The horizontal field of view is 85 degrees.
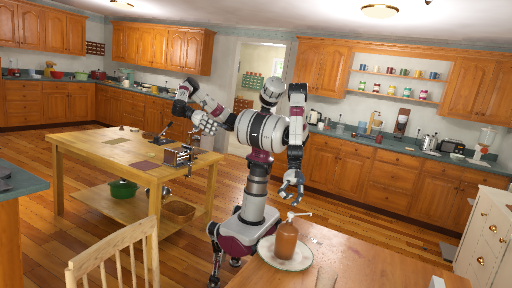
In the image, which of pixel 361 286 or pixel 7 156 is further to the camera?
pixel 7 156

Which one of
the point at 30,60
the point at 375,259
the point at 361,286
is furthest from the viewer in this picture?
the point at 30,60

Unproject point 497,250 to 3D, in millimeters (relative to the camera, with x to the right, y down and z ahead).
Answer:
(1597, 704, 1857)

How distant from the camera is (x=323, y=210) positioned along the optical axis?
354.2cm

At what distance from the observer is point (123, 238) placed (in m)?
1.080

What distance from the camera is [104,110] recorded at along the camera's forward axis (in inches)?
223.69

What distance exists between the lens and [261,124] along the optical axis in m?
1.652

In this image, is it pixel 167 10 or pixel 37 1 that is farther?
pixel 37 1

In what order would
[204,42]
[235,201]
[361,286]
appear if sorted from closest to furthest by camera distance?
[361,286], [235,201], [204,42]

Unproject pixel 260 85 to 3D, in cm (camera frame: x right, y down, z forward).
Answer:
(12.2, -158.6, 761.6)

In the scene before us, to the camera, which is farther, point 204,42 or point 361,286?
point 204,42

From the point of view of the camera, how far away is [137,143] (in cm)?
257.1

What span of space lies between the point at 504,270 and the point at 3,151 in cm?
548.5

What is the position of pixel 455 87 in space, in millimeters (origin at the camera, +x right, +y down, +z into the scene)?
(2335, -661, 3287)

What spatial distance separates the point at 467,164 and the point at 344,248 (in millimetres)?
2533

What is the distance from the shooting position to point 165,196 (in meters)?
2.599

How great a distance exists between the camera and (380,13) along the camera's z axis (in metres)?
2.571

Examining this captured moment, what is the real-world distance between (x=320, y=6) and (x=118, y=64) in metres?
4.975

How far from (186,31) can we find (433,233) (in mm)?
4757

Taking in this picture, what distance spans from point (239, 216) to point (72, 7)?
19.667 feet

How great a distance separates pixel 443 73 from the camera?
3.577 m

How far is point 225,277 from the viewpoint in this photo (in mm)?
2147

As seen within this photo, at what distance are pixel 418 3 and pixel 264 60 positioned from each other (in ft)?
18.067
